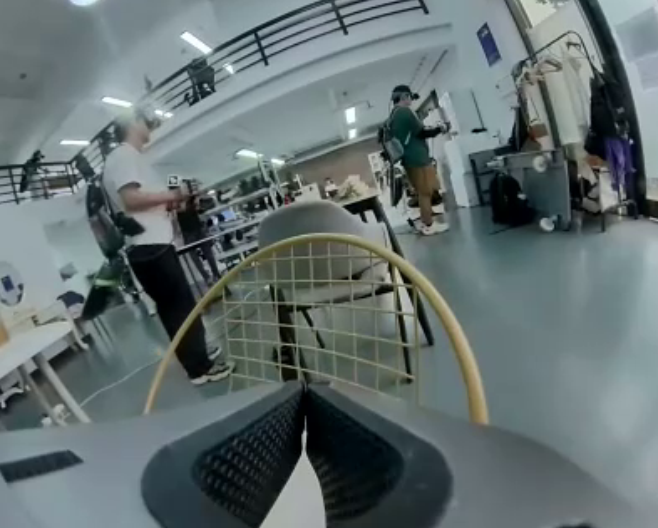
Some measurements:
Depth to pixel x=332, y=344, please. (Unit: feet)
4.5

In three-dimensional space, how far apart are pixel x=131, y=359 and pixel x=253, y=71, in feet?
14.0

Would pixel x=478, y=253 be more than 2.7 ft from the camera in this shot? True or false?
true

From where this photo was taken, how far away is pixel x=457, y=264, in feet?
6.4

